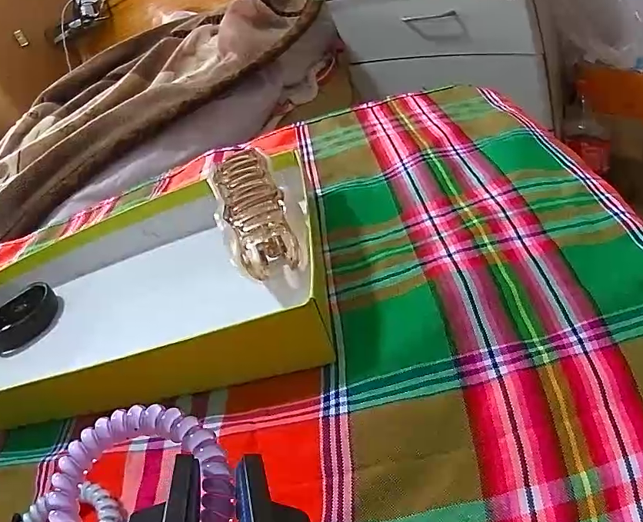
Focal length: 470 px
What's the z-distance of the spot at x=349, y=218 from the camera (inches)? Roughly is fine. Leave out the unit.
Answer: 11
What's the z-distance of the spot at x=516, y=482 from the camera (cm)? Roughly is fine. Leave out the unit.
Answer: 13
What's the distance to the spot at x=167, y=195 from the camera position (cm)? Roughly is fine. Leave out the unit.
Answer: 30
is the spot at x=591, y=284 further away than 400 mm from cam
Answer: No
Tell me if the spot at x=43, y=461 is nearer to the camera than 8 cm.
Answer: No
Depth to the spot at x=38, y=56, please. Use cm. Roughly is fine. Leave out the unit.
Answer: 170
